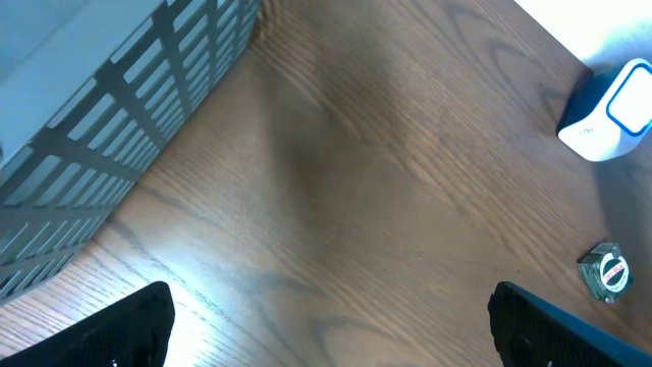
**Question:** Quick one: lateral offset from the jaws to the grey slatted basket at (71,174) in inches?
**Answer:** left by 5.7

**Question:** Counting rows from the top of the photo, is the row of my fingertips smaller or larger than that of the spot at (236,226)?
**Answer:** larger

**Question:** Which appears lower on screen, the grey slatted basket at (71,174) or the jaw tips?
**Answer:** the jaw tips

